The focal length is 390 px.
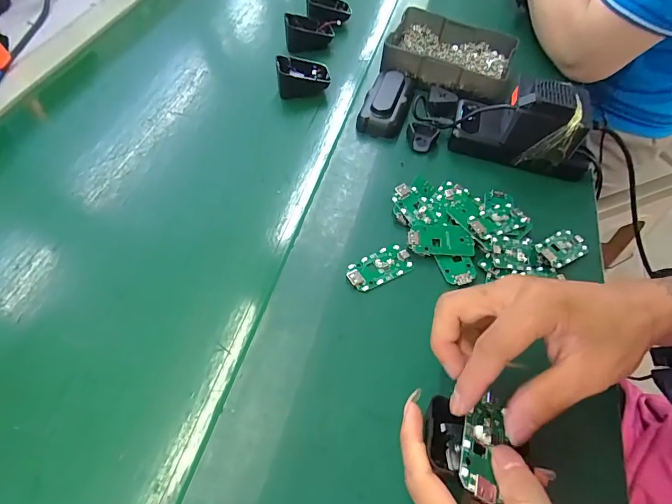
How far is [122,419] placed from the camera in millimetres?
478

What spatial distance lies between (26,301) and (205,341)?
20.8 centimetres

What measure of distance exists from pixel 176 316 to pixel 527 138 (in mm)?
470

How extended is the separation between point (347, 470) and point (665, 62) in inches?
26.94

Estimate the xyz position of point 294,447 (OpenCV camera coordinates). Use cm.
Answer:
(-2.9, 13.9, 27.7)

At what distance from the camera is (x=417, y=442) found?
222mm

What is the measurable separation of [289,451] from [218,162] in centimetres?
34.3

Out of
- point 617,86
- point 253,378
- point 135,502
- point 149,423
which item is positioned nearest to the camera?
point 253,378

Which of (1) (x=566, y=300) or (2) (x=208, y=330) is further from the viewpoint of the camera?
(2) (x=208, y=330)

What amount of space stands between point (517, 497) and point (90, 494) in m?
0.447

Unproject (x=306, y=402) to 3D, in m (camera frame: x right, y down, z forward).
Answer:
(-0.022, 0.114, 0.294)

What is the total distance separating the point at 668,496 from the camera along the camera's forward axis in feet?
1.040

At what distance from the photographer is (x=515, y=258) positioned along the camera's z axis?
0.366 meters

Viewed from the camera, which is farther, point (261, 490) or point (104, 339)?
point (104, 339)

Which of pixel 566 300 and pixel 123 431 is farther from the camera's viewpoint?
pixel 123 431

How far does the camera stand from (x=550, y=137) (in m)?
0.407

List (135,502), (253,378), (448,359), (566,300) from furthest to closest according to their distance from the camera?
(135,502)
(253,378)
(448,359)
(566,300)

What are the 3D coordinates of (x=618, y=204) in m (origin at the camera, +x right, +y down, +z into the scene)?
(0.553, -0.092, 0.766)

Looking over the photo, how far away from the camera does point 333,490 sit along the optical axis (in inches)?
10.48

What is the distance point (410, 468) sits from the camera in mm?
215

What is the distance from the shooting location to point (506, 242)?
1.217ft

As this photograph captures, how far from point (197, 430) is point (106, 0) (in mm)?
702

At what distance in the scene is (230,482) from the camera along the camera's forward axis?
0.854 ft
